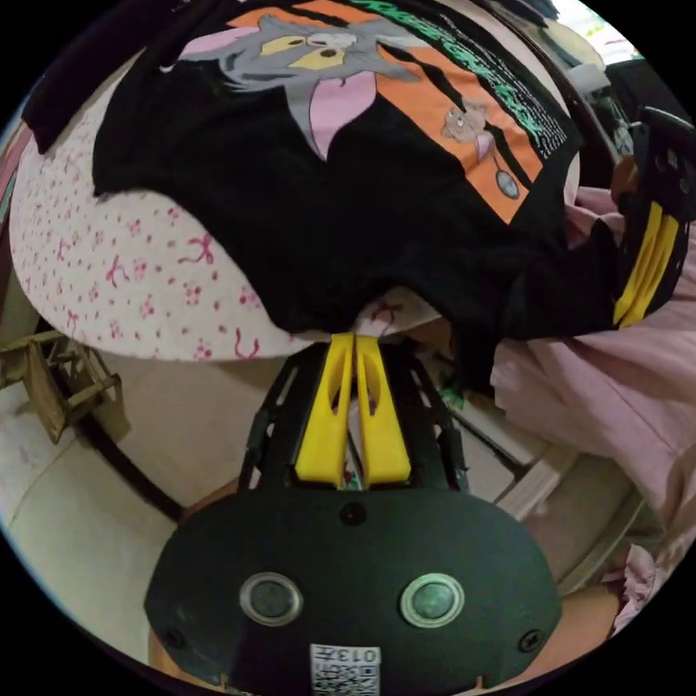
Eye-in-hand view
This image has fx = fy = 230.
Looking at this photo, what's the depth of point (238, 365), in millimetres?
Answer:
Somewhere near 940 mm.
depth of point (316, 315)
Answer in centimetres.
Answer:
I'd say 16.6 cm.
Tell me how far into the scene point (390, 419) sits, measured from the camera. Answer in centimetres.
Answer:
I'd estimate 7.7 cm.
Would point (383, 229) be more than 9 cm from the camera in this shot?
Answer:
yes
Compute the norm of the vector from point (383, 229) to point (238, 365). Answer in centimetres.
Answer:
Just about 95.3 cm.
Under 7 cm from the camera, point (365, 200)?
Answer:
no
